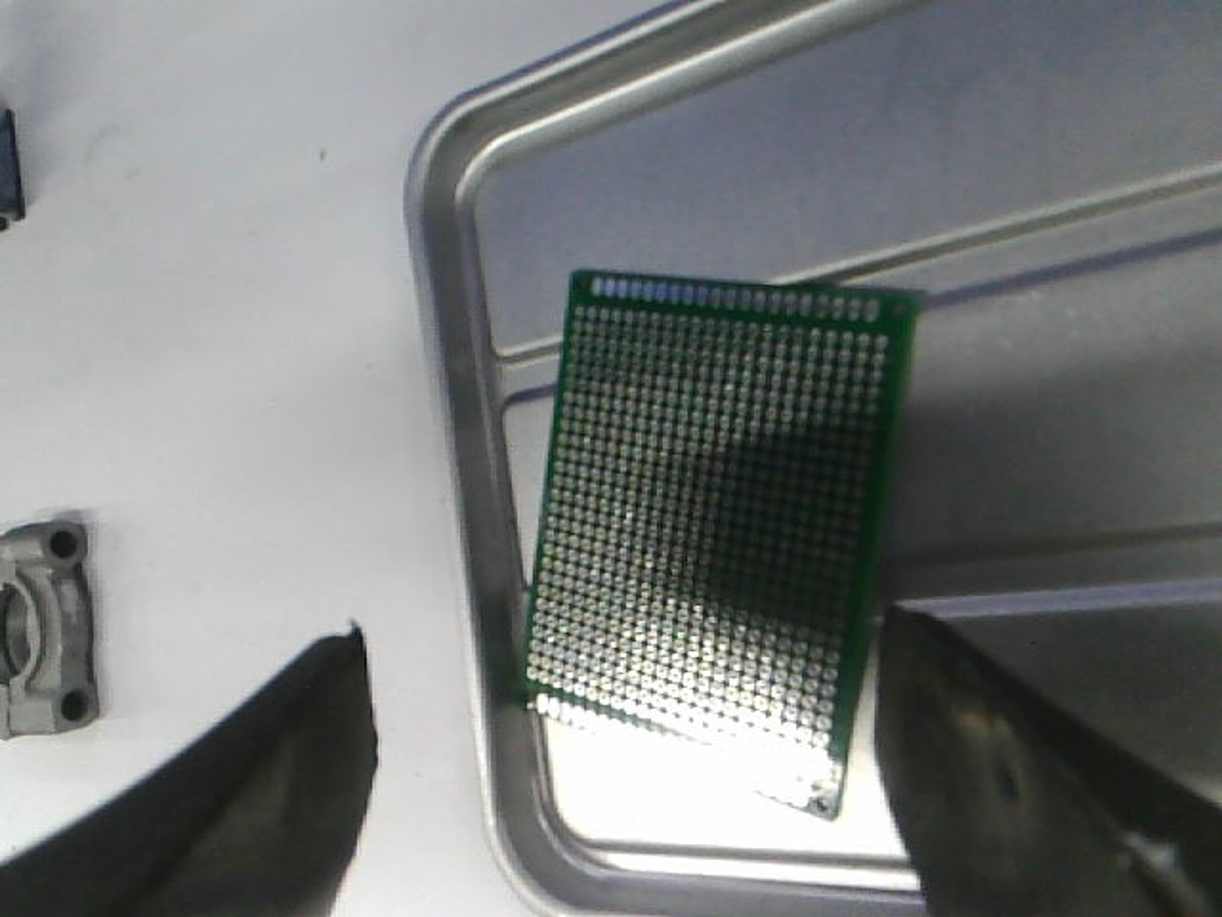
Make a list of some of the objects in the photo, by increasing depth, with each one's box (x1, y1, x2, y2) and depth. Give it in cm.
- metal compartment tray: [407, 0, 1222, 917]; 13.0 cm
- green perforated circuit board: [525, 271, 916, 818]; 15.3 cm
- gray metal bracket: [0, 520, 99, 739]; 23.8 cm

